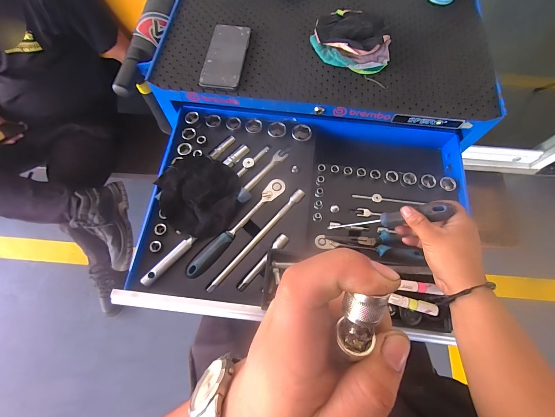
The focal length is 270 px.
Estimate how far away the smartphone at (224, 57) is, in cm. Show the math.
Edges: (233, 25), (217, 88)
True span across the line of sight ≈ 13.0 cm
Span in the image = √((233 - 217)² + (88 - 25)²) = 65 px
Distance from the camera = focal length · true span / span in the image = 270 · 13.0 / 65 = 54.0 cm
